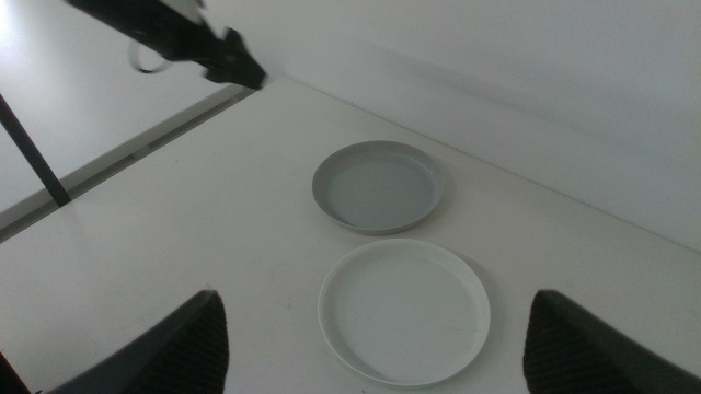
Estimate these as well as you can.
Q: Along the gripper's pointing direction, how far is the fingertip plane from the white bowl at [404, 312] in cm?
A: 37.7 centimetres
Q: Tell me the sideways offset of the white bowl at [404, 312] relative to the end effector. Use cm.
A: 5.5 centimetres right
